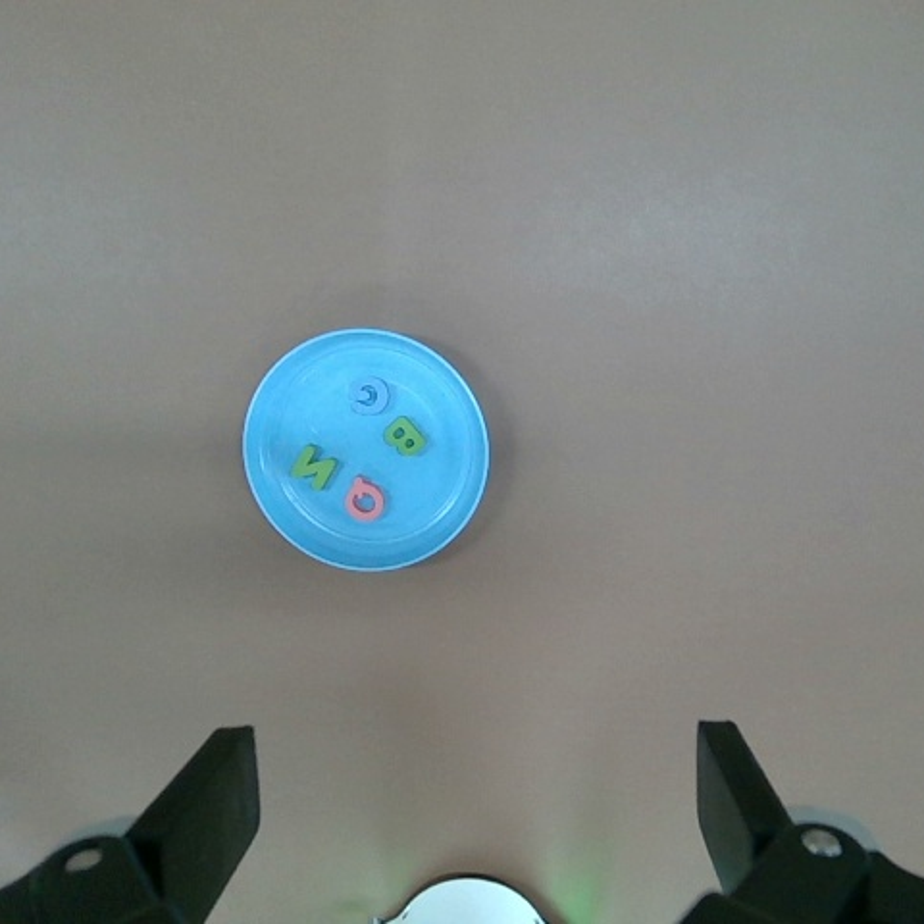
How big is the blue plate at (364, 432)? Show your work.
Physical size ≈ 19.7 cm
Opposite edges: (243, 450), (487, 450)
Size in pixels = 487 - 243 = 244 px
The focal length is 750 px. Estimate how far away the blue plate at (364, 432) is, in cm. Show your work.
Depth = focal length * physical size / size in pixels = 750 * 19.7 / 244 = 60.6 cm
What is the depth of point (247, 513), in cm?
63.4
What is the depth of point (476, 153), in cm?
57.7
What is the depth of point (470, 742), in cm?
67.1
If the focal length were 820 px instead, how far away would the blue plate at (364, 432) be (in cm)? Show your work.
Depth = focal length * physical size / size in pixels = 820 * 19.7 / 244 = 66.2 cm
